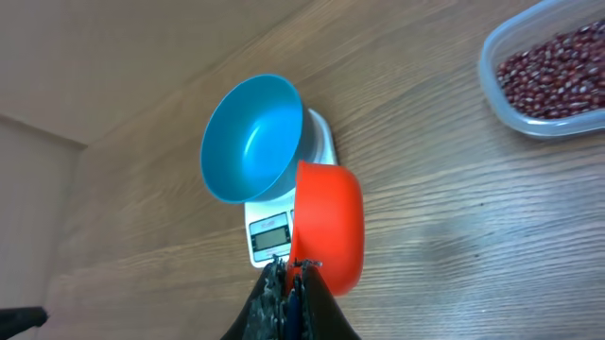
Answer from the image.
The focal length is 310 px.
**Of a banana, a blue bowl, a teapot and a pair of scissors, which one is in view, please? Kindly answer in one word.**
Bowl

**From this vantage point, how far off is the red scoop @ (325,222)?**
Around 11.0 centimeters.

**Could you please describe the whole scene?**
A blue bowl sits on a white device with a small display, on a wooden surface. In front of it, a red, scoop-like object is at the black gripper at the bottom of the view. A pale container holding many small dark red pieces is at the upper right.

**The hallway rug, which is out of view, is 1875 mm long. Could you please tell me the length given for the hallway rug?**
1875 mm

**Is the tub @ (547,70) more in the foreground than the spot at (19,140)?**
Yes.

